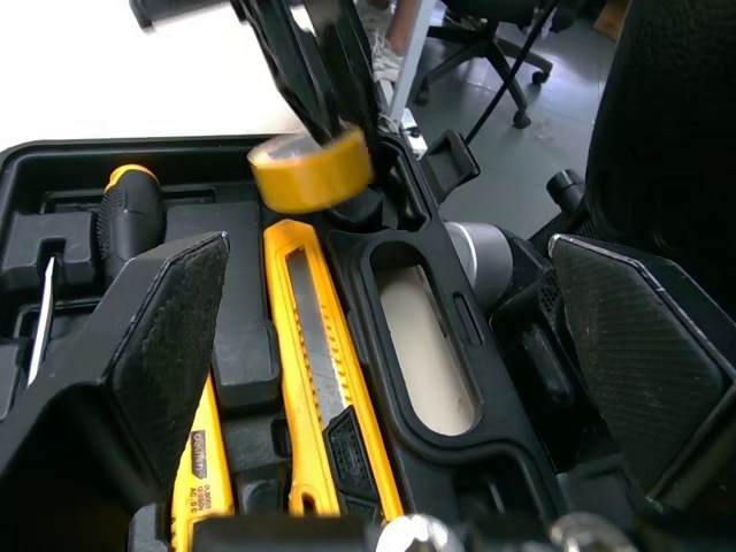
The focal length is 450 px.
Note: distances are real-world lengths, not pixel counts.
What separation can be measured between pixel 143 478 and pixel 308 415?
98 millimetres

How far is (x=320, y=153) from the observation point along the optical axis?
181mm

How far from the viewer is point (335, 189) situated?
0.187 metres

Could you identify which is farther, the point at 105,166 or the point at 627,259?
the point at 105,166

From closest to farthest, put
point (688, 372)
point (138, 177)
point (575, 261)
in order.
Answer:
point (688, 372), point (575, 261), point (138, 177)

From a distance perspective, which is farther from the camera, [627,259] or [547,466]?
[547,466]

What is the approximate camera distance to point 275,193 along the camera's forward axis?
0.191 meters

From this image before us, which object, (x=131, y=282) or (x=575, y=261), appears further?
(x=575, y=261)

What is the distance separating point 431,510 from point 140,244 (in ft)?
0.517

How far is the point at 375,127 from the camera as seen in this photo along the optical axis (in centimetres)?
20.3

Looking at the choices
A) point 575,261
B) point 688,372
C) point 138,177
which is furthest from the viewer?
point 138,177

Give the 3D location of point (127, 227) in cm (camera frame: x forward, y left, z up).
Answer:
(19.7, 10.5, 2.1)

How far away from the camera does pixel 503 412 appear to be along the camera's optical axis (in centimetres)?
16.9

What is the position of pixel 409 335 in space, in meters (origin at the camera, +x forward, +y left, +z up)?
(0.194, -0.018, -0.026)

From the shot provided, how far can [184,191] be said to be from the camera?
9.19 inches

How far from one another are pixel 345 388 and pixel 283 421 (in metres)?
0.025

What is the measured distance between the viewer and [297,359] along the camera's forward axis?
6.70 inches

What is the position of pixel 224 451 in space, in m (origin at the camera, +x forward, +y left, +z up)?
(0.151, 0.048, -0.059)

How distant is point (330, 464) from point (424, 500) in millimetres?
33

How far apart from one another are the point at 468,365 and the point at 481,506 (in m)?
0.052

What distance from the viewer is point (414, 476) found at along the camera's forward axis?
0.149 m

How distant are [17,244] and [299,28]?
0.144m

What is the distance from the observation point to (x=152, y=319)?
0.063 meters
